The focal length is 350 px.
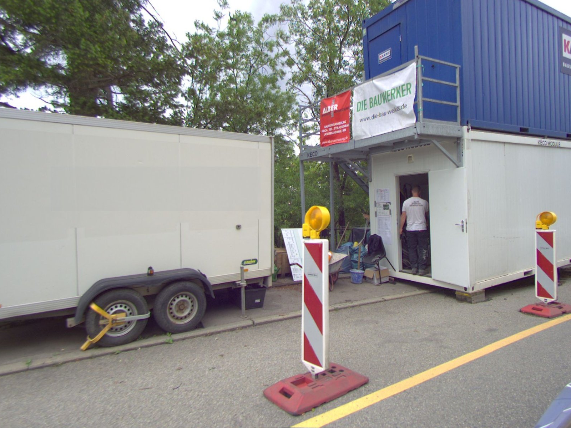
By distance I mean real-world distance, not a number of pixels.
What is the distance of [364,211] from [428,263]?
6.56 ft

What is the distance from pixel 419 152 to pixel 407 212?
3.81ft

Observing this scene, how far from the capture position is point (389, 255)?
25.6 feet

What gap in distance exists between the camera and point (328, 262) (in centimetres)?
707

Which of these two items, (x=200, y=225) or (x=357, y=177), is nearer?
(x=200, y=225)

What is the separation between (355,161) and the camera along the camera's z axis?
25.4ft

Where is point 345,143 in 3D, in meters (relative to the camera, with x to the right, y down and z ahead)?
(1.20, -1.35, 7.03)

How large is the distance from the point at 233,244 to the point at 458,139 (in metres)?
4.15

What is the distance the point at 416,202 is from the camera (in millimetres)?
7017

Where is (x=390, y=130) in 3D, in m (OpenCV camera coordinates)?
(1.80, -1.38, 6.04)

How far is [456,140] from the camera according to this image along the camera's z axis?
6.16 m

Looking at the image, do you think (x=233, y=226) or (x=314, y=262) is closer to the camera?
(x=233, y=226)

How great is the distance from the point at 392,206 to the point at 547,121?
143 inches

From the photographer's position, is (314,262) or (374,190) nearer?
(314,262)

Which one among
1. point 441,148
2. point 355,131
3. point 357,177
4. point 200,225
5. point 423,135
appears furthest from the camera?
point 357,177

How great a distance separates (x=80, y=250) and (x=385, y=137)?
4843 mm

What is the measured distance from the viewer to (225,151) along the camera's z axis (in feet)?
16.1

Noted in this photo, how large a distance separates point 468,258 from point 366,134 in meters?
2.75

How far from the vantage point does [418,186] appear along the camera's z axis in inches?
281

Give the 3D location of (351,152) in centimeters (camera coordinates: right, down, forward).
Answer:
(147, -131, 780)

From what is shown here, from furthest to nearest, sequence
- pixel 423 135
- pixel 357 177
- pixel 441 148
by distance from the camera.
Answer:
pixel 357 177 > pixel 441 148 > pixel 423 135

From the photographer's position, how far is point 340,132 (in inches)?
284

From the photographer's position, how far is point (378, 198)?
7.94 metres
